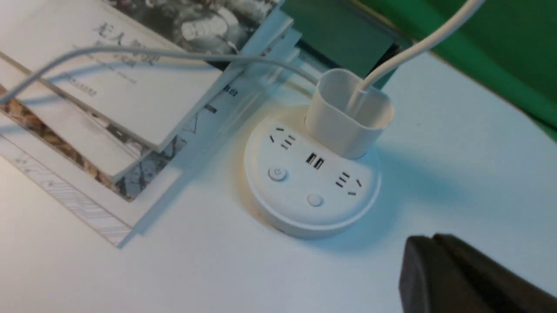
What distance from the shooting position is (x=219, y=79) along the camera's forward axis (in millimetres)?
376

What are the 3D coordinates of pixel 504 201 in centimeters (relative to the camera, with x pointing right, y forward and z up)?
(23.0, 41.9, -4.0)

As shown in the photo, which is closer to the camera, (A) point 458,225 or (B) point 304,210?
(B) point 304,210

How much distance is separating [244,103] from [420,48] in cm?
18.9

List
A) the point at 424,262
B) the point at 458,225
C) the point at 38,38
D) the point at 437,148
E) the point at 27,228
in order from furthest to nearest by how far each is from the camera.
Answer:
the point at 437,148, the point at 458,225, the point at 38,38, the point at 27,228, the point at 424,262

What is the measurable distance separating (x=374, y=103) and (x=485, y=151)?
18.2cm

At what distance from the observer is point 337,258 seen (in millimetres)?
365

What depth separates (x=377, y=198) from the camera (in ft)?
1.31

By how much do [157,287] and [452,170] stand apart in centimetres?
31.6

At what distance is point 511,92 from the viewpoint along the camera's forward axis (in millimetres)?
470

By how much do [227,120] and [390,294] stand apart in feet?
0.75

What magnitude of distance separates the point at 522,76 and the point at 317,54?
0.23 m

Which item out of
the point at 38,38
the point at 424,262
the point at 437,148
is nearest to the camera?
the point at 424,262

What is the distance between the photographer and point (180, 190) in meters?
0.37

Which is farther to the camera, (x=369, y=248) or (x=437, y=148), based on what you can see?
(x=437, y=148)

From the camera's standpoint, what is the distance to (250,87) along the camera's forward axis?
0.42 meters

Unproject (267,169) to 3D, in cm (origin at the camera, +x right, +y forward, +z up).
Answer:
(-1.8, 35.9, -0.6)

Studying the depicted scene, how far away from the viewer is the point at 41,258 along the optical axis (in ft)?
1.07

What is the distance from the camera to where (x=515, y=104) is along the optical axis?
475 millimetres

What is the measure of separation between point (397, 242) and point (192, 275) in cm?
19.3

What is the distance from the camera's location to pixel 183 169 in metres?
0.38

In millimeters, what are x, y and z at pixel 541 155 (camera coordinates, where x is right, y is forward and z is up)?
(291, 453, 9)

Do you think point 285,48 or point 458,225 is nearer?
point 458,225
